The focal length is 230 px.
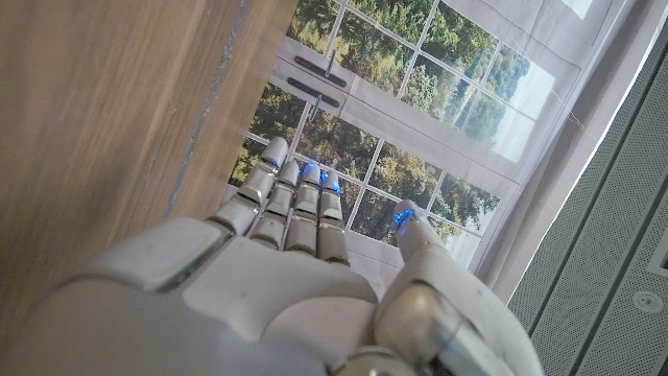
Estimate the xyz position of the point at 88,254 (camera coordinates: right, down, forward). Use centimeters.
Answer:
(-18.7, 4.0, 17.5)

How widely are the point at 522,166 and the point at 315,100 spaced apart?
1.959 feet

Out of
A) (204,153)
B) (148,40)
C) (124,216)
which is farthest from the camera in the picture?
(204,153)

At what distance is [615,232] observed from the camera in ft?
3.39

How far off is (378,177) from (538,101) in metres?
0.48

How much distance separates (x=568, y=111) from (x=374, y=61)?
0.57 meters

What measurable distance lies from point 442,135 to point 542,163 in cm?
32.5

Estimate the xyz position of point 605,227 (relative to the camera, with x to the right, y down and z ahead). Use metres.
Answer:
(1.220, 0.130, 1.065)

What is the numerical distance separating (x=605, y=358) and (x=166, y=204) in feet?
5.14

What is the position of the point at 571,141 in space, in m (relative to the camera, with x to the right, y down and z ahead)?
(0.652, -0.141, 0.653)

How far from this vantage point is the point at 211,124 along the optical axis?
0.993ft

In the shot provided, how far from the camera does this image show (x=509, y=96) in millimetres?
616

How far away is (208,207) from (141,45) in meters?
0.34

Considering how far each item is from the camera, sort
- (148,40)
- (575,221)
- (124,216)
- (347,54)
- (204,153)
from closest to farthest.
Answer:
1. (148,40)
2. (124,216)
3. (204,153)
4. (347,54)
5. (575,221)

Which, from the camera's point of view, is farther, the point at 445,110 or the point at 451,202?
the point at 451,202

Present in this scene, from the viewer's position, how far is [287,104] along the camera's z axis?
20.69 inches

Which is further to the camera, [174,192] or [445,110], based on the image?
[445,110]

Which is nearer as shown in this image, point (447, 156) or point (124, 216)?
point (124, 216)

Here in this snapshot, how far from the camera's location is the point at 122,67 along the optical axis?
139 mm

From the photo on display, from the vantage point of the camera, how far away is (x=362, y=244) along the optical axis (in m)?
0.62

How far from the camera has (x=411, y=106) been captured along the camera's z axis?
1.894 ft

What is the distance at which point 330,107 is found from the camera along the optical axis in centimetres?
54.3

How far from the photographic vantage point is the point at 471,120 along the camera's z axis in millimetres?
610
